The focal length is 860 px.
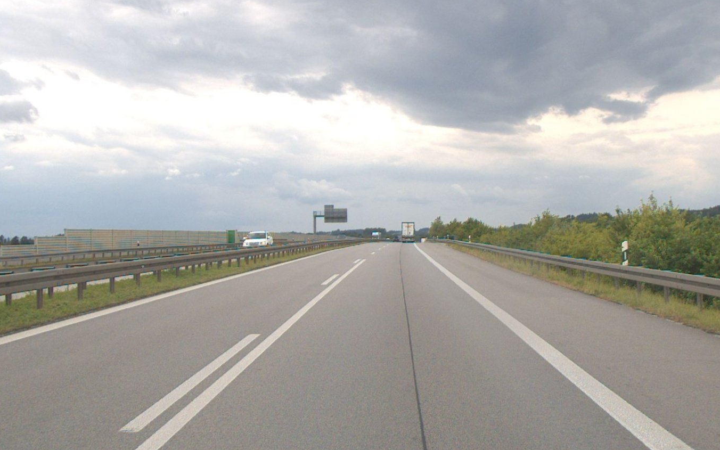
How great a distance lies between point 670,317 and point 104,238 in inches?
2372

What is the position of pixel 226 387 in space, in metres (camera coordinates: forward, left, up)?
(8.49, 1.30, -1.52)

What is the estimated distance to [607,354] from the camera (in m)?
10.8

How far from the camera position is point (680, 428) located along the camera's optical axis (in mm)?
6648

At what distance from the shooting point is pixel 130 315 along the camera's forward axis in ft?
51.4

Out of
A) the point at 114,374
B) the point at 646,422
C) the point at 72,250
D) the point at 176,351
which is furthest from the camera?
the point at 72,250

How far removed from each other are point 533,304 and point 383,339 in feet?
21.9

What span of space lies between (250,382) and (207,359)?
5.75ft

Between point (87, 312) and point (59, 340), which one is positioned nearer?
point (59, 340)

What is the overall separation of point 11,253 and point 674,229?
40493 mm

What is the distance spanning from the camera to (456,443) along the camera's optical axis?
245 inches

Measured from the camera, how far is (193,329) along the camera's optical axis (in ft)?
44.3

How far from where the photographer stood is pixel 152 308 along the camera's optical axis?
17.2 metres

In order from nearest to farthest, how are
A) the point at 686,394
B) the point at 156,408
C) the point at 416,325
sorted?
the point at 156,408
the point at 686,394
the point at 416,325

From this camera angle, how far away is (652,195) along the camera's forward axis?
97.0ft

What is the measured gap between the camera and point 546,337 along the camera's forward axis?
12.4 metres

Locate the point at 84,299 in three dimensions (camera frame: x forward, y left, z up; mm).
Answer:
(18177, 5699, -1465)

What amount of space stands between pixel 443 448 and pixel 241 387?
115 inches

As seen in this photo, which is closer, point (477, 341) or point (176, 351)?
point (176, 351)

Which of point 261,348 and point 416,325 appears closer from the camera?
point 261,348

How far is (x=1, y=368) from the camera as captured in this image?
970 cm

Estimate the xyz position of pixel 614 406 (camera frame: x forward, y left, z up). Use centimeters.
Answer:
(759, -228, -155)

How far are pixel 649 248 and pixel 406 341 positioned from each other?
17562mm
